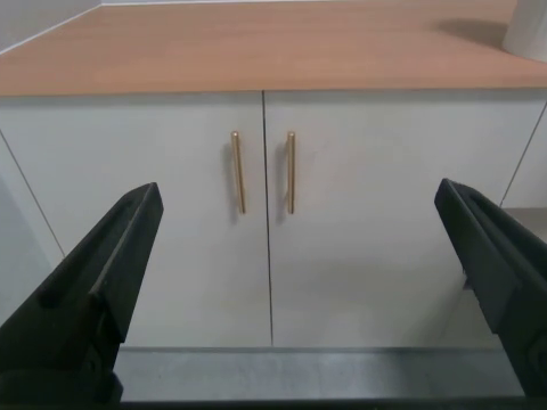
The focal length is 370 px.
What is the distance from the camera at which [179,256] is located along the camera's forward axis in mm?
656

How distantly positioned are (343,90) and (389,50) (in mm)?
137

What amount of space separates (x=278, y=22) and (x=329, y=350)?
0.771 meters

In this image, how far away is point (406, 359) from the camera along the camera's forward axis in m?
0.931

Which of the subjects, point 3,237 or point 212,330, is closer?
point 3,237

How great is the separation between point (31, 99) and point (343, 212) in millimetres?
458

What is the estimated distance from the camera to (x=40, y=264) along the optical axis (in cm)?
64.5

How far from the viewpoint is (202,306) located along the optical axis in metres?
0.751

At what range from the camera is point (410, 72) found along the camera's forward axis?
1.514 ft

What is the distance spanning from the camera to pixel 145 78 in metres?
0.458

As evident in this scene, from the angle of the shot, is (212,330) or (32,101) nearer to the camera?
(32,101)

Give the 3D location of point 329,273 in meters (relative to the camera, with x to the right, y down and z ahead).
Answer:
(0.103, 0.127, 0.688)

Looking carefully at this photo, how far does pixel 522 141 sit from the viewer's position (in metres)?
0.510

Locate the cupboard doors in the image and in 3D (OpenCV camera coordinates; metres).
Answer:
(389, 228), at (0.190, 0.038, 0.615)

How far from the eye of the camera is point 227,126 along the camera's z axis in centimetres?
49.5

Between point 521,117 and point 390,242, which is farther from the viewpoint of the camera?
point 390,242

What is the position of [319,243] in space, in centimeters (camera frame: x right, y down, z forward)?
(7.8, 6.5, 63.7)

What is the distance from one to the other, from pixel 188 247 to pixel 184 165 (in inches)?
6.68
